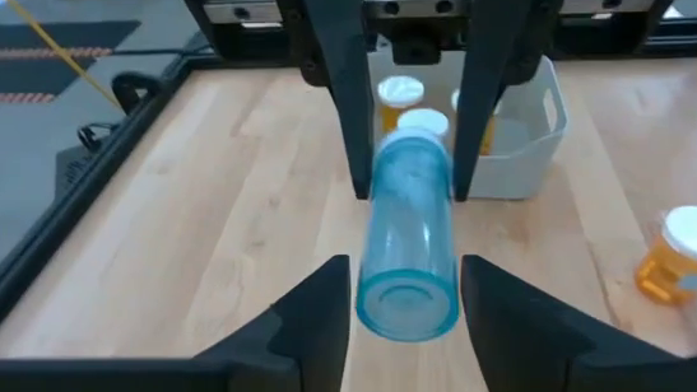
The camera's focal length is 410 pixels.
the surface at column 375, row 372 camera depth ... 0.286 metres.
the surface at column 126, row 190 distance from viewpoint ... 0.457 metres.
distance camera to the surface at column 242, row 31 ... 0.192 metres.
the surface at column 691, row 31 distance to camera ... 0.518 metres.
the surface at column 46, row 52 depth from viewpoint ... 2.858 metres.
